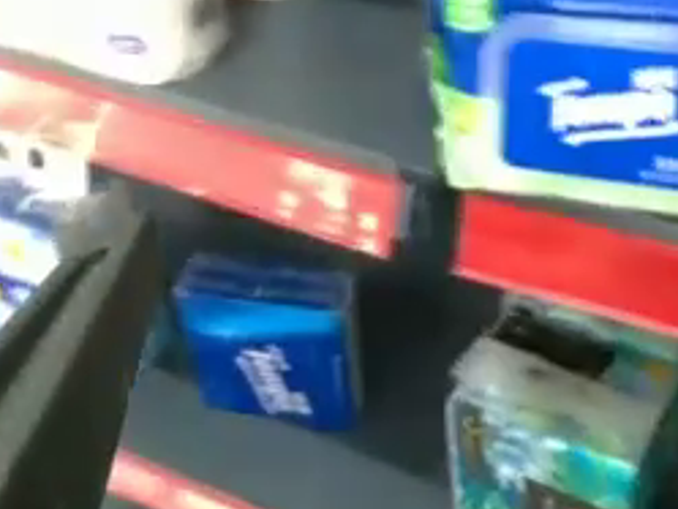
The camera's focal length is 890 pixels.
* **the spot at x=170, y=406 depth value:** 85.6 cm
* **distance from camera to the wet wipes pack at x=643, y=91:** 36.4 cm
